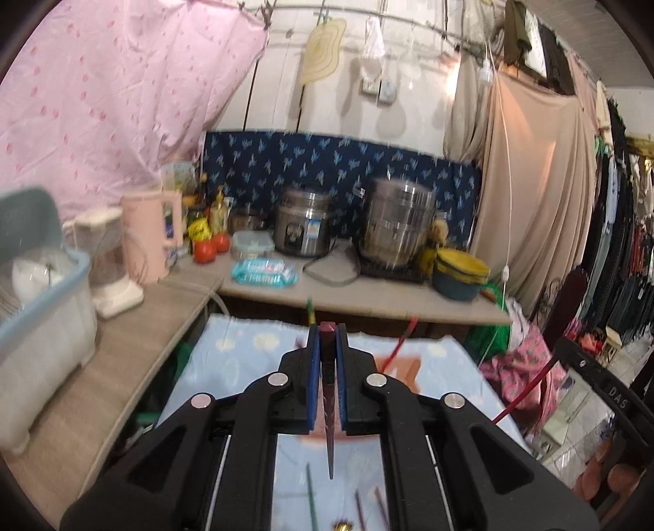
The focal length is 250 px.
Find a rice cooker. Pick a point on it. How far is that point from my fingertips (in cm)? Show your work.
Where the fingertips would meet: at (327, 330), depth ≈ 13.1 cm
Rice cooker: at (303, 229), depth ≈ 94.7 cm
Forward = object depth − fingertip depth = 94.7 − 13.1 = 81.6 cm
Right of the fingertips ≈ -9.3 cm
Down from the fingertips ≈ -17.1 cm
Distance = √(forward² + right² + down²) = √(81.6² + (-9.3)² + (-17.1)²) = 83.9 cm
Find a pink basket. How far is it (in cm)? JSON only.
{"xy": [403, 364], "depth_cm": 37.5}
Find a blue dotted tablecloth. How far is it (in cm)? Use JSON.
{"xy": [245, 347], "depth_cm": 50.8}
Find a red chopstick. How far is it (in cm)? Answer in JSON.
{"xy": [403, 339], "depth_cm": 36.0}
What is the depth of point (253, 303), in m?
0.759
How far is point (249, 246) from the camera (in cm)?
86.3
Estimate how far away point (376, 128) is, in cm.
116.9
